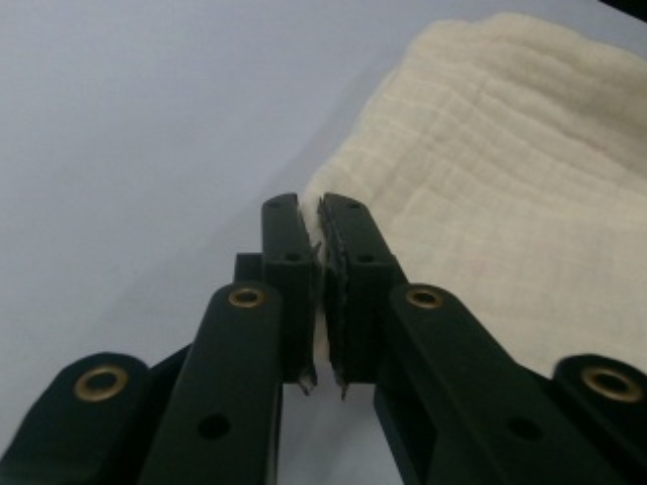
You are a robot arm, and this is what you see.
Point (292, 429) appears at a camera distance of four inches.
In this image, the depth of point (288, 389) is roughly five inches.
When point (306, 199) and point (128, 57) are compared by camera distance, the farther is point (128, 57).
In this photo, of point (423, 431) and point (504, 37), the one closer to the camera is point (423, 431).
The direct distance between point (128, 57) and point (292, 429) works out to six inches.
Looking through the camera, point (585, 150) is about six inches away.
